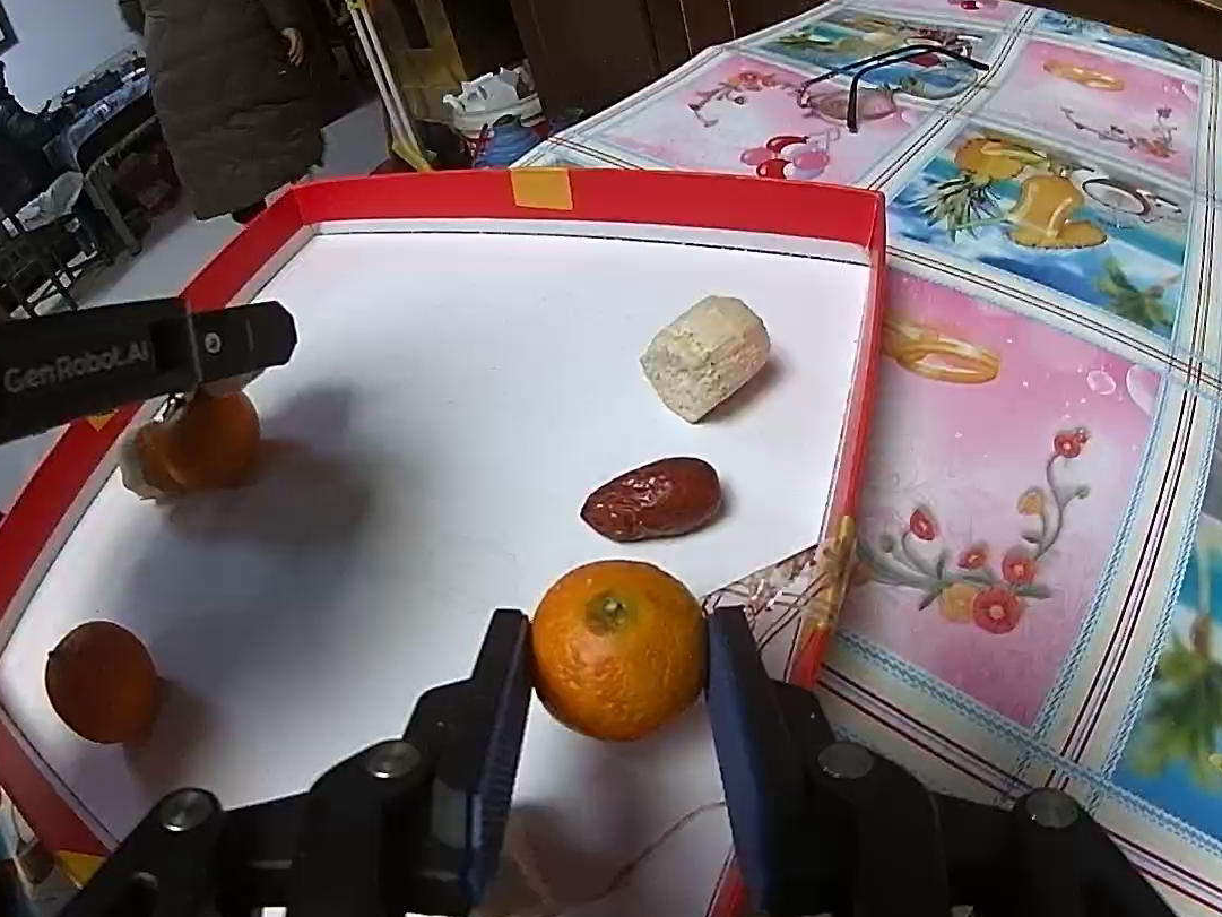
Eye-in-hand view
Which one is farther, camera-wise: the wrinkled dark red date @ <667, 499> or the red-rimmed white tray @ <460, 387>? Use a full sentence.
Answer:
Out of the wrinkled dark red date @ <667, 499> and the red-rimmed white tray @ <460, 387>, the one further from the camera is the red-rimmed white tray.
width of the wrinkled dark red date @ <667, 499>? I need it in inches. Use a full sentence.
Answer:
The true width of the wrinkled dark red date @ <667, 499> is 0.7 inches.
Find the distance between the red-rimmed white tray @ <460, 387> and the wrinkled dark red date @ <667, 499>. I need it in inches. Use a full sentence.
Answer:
The estimated distance from the wrinkled dark red date @ <667, 499> to the red-rimmed white tray @ <460, 387> is 3.3 inches.
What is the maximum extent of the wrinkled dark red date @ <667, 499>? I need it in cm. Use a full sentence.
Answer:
The object referred to as the wrinkled dark red date @ <667, 499> is roughly 3.1 centimeters long.
